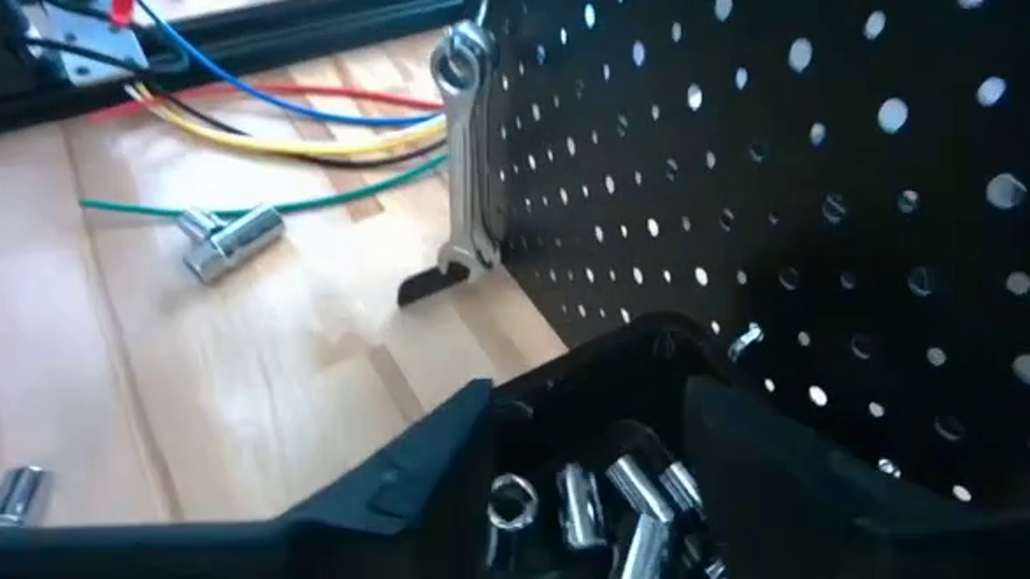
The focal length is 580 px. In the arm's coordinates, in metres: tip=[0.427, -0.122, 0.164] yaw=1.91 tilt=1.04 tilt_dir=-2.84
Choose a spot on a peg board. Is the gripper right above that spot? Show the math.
Peg board: pixel (843, 188)
Going straight down, the gripper lands at: (578, 536)
Error right in the image ≈ 0.054 m
Error up in the image ≈ 0.050 m
Image right, in the arm's axes = (cos(yaw), sin(yaw)) = (cos(1.91), sin(1.91)) = (-0.333, 0.943)
Image up, in the arm's axes = (-sin(yaw), cos(yaw)) = (-0.943, -0.333)
Move = error right × image right + error up × image up = 0.054 × (-0.333, 0.943) + 0.050 × (-0.943, -0.333) = (-0.065, 0.034) m
Target = tip + move = (0.427, -0.122) + (-0.065, 0.034) = (0.362, -0.088) m
Length of the move = √((-0.065)² + 0.034²) = 0.073 m
Lined up (within 0.02 m)? 0.073 ≥ 0.02, so no
